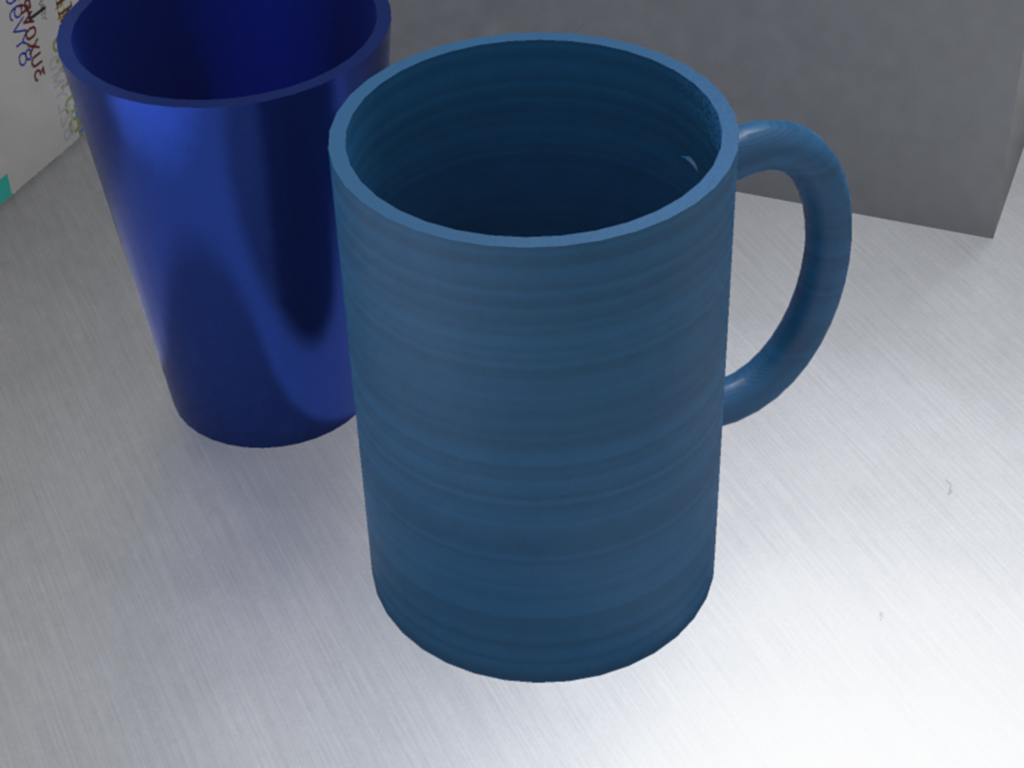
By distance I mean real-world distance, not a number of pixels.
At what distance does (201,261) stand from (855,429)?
155 millimetres

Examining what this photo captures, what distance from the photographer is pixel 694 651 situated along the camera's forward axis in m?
0.383

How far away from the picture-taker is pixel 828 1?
471mm

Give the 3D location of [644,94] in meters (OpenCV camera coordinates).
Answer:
(0.026, -0.056, 0.364)

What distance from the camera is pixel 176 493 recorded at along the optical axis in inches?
16.71

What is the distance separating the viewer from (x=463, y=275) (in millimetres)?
317

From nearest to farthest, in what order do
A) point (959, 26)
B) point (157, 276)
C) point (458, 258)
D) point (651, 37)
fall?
1. point (458, 258)
2. point (157, 276)
3. point (959, 26)
4. point (651, 37)

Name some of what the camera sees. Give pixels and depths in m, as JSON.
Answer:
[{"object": "cup", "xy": [230, 194], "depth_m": 0.383}]

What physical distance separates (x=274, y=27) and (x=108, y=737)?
0.538ft

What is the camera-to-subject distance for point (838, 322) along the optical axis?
1.534 feet

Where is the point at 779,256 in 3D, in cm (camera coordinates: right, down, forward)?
(7.0, -3.3, 49.1)

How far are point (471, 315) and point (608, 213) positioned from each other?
7.4cm

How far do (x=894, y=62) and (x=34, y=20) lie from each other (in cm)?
23.1

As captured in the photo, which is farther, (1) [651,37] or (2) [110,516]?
(1) [651,37]

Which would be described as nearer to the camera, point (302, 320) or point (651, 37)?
point (302, 320)

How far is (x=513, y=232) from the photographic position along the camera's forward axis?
0.394 m

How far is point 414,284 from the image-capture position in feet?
1.061

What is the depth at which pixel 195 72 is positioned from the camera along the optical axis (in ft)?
1.414
